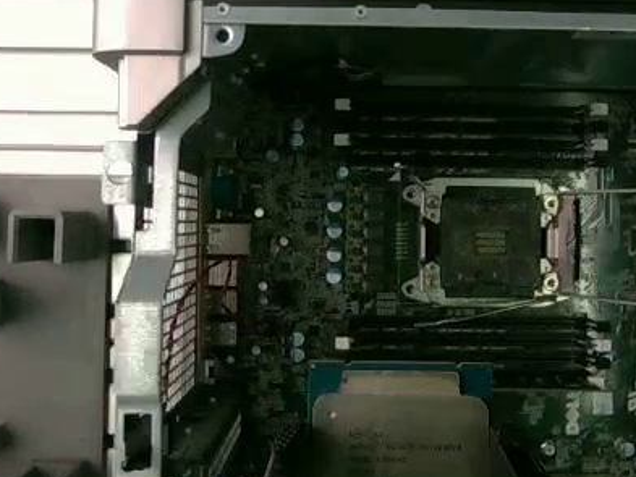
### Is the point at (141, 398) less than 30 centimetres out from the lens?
yes

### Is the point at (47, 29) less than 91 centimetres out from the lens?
yes

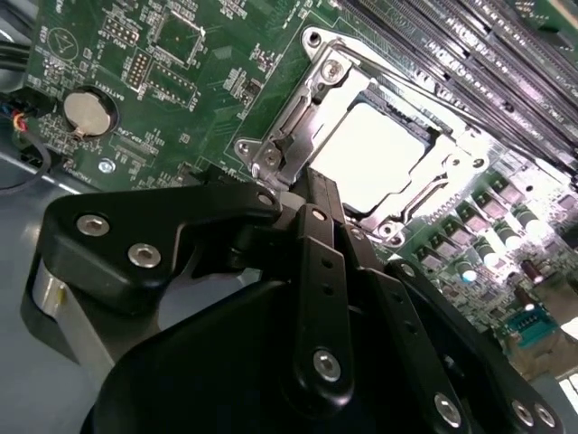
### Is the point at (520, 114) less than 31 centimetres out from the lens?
yes

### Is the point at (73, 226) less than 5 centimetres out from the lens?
no

